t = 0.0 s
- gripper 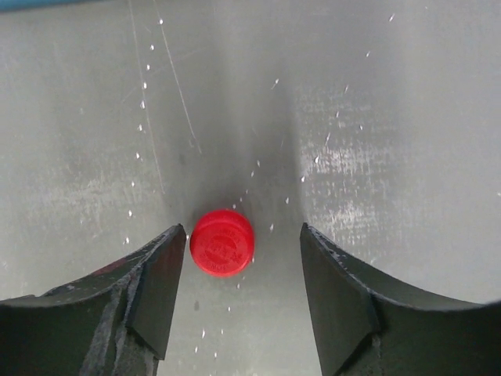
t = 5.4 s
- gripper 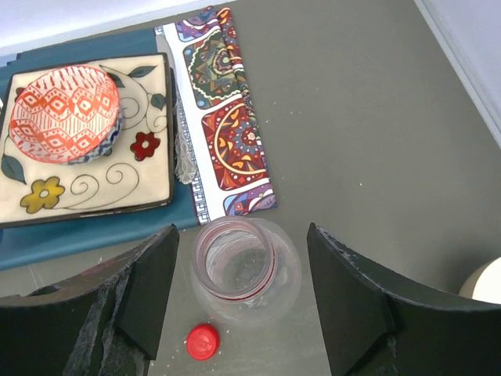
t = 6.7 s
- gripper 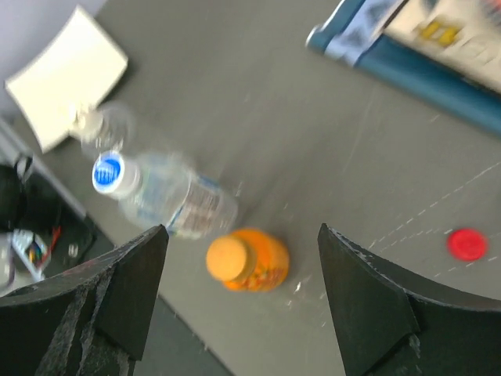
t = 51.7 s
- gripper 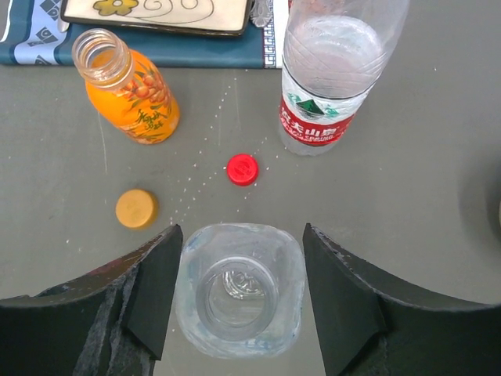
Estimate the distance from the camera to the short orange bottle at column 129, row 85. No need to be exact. ~24cm
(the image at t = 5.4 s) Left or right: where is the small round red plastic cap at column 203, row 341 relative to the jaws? left
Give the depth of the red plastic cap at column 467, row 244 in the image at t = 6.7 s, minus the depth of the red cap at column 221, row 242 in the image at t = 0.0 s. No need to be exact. 16cm
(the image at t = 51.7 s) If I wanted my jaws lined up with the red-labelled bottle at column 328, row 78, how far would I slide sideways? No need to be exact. 5cm right
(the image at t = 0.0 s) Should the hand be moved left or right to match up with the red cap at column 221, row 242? left
